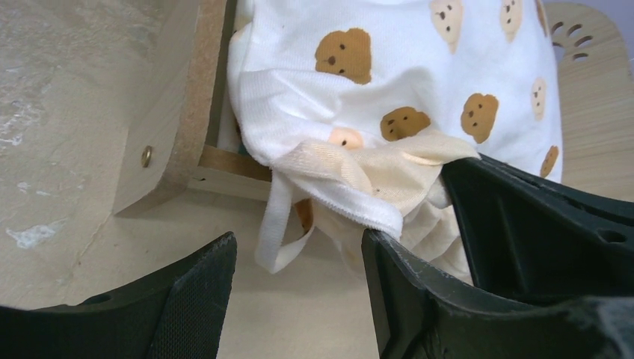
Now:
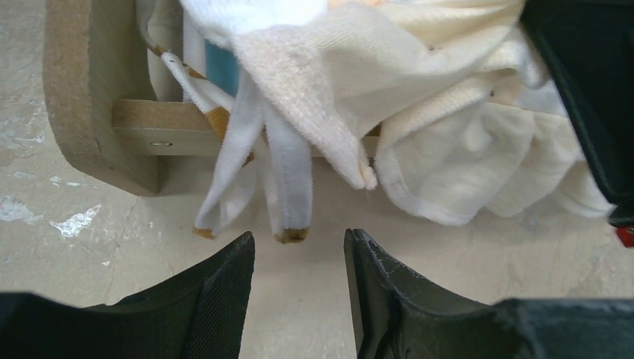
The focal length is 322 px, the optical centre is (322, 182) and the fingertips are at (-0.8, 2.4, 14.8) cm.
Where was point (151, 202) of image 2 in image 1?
[121, 223]
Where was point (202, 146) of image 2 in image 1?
[225, 186]
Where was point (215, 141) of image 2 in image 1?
[244, 185]
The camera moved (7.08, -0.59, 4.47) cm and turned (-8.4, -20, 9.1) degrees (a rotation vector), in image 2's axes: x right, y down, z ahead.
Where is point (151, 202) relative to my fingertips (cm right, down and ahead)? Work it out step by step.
Match in image 1: (121, 223)
Lens distortion: small
Corrected for the turn = (121, 223) rotated by (8.4, 20, -9.1) degrees = (259, 192)
Disparity in x = 259 − 151 = 108 px
Pixels from centre = 259 − 322 = -63 px
Depth = (focal length × move right − pixels from centre × move ahead) ÷ disparity = (322 × 7.08 − (-63) × 4.47) ÷ 108 = (2279.76 − (-281.61)) ÷ 108 = 2561.37 ÷ 108 = 23.7 cm
Right of the camera = (x − centre x) × depth ÷ focal length = (151 − 322) × 23.7 ÷ 322 = -12.6 cm
Down from the camera = (y − centre y) × depth ÷ focal length = (202 − 182) × 23.7 ÷ 322 = 1.5 cm
Offset = (right, down, depth) − fingertips = (-12.6, 1.5, 23.7) − (-0.8, 2.4, 14.8) = (-11.8, -0.9, 8.9) cm
Is that point where the fingertips would close? no
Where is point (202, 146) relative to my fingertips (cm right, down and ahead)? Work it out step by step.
Match in image 1: (225, 186)
Lens distortion: small
Corrected for the turn = (225, 186) rotated by (8.4, 20, -9.1) degrees = (338, 145)
Disparity in x = 338 − 202 = 136 px
Pixels from centre = 338 − 322 = 16 px
Depth = (focal length × move right − pixels from centre × move ahead) ÷ disparity = (322 × 7.08 − 16 × 4.47) ÷ 136 = (2279.76 − 71.52) ÷ 136 = 2208.24 ÷ 136 = 16.2 cm
Right of the camera = (x − centre x) × depth ÷ focal length = (202 − 322) × 16.2 ÷ 322 = -6.0 cm
Down from the camera = (y − centre y) × depth ÷ focal length = (146 − 182) × 16.2 ÷ 322 = -1.8 cm
Offset = (right, down, depth) − fingertips = (-6.0, -1.8, 16.2) − (-0.8, 2.4, 14.8) = (-5.2, -4.2, 1.4) cm
Is that point where the fingertips would close? no
